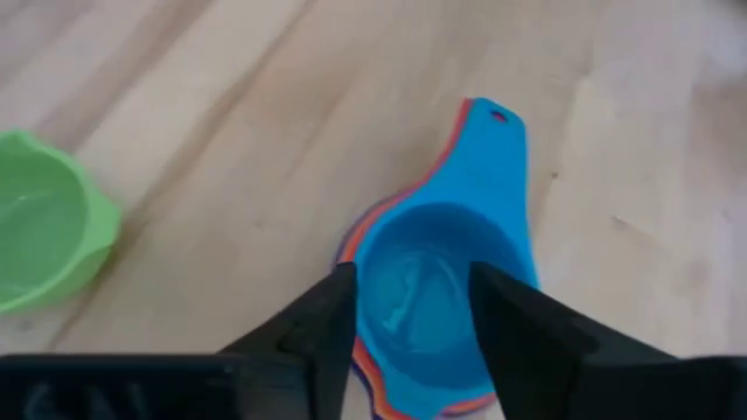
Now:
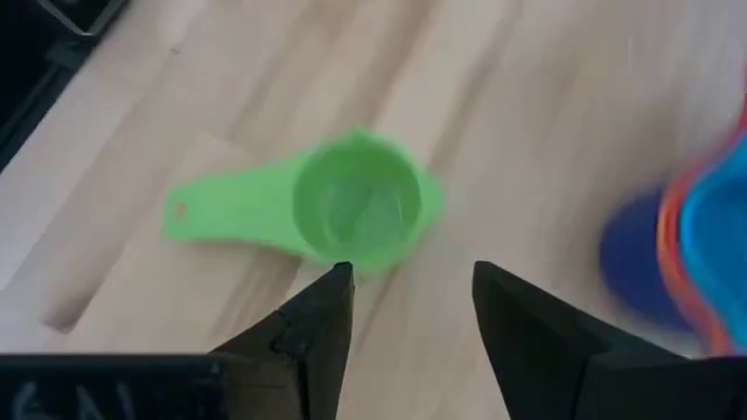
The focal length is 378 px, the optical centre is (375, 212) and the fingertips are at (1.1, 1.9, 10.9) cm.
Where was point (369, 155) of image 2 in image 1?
[34, 162]
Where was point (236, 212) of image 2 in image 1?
out of view
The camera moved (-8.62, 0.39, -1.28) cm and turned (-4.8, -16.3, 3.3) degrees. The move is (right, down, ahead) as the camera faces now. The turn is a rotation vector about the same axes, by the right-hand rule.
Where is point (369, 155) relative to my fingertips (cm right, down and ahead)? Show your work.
In image 1: (34, 162)
Lens distortion: small
Corrected for the turn = (34, 162) rotated by (4.8, 16.3, -3.3) degrees = (188, 155)
Parallax in x = 188 - 369 = -181 px
Pixels from centre = 188 - 375 = -187 px
Depth = (focal length × move right - pixels from centre × move ahead) / parallax = (378 × (-8.62) - (-187) × (-1.28)) / (-181) = (-3258.36 - 239.36) / (-181) = -3497.72 / (-181) = 19.3 cm
Right of the camera = (x - centre x) × depth / focal length = (369 - 375) × 19.3 / 378 = -0.3 cm
Down from the camera = (y - centre y) × depth / focal length = (155 - 212) × 19.3 / 378 = -2.9 cm
From the fingertips = (right, down, depth) - fingertips = (-0.3, -2.9, 19.3) - (1.1, 1.9, 10.9) = (-1.4, -4.8, 8.4) cm
If I closed now, would that point be between the fingertips? no
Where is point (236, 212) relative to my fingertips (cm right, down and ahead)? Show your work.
In image 1: out of view, so can't triangulate
Estimated depth ≈ 18.1 cm
Right of the camera = (x - centre x) × depth / focal length = (236 - 375) × 18.1 / 378 = -6.7 cm
Down from the camera = (y - centre y) × depth / focal length = (212 - 212) × 18.1 / 378 = 0.0 cm
From the fingertips = (right, down, depth) - fingertips = (-6.7, 0.0, 18.1) - (1.1, 1.9, 10.9) = (-7.8, -1.9, 7.2) cm
If I closed now, would that point be between the fingertips? no
